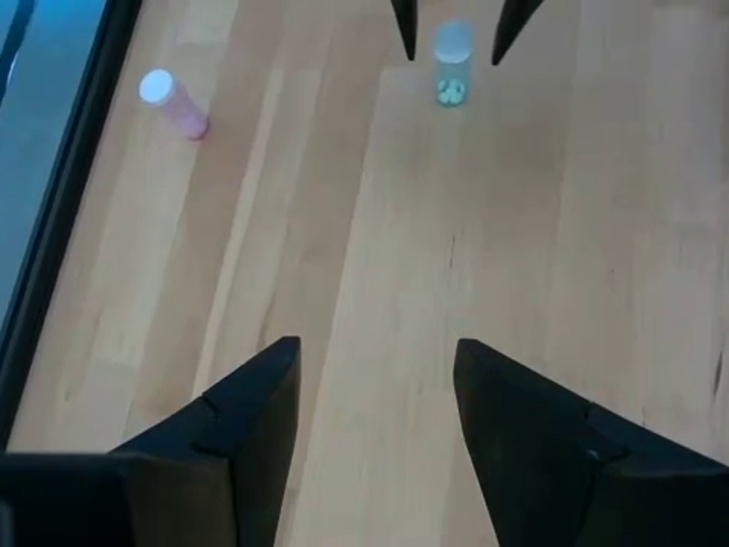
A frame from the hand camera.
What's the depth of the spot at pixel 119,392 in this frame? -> 36.2 cm
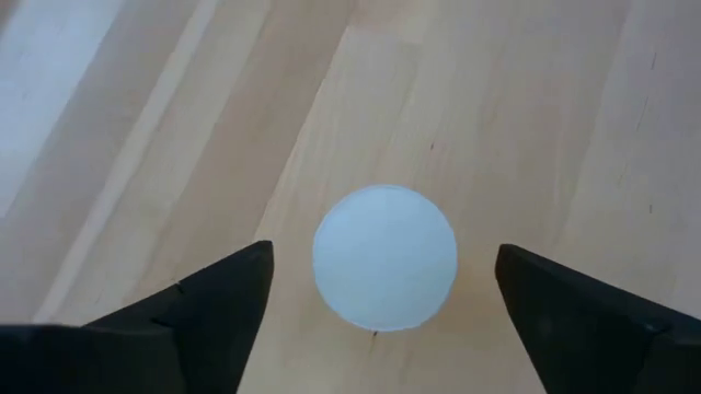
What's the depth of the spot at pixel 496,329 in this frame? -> 16.2 cm
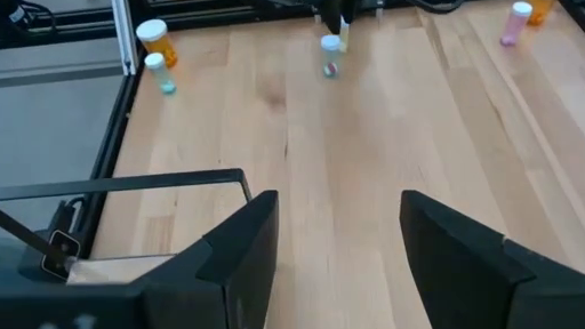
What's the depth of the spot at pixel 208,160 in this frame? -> 49.7 cm
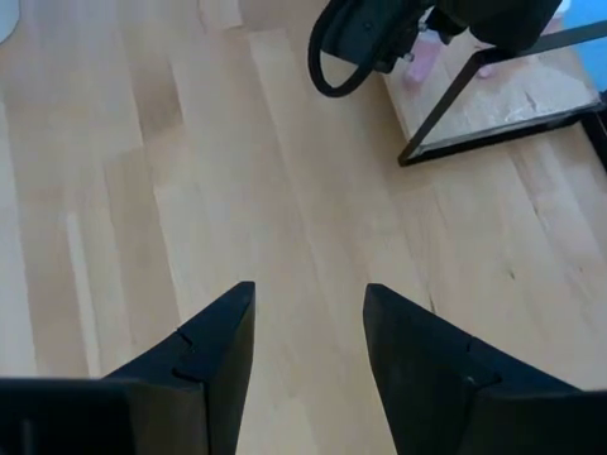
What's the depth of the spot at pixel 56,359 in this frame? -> 36.9 cm
